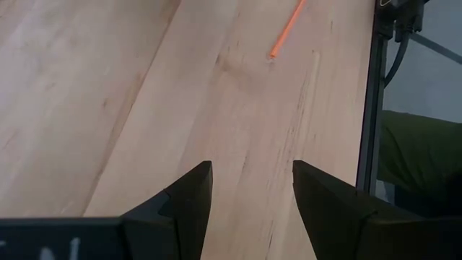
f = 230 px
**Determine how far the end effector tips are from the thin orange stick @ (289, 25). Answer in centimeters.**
17.9

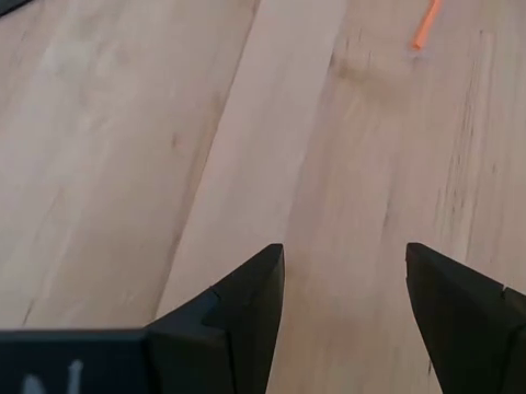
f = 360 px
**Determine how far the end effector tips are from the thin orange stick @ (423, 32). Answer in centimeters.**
16.5

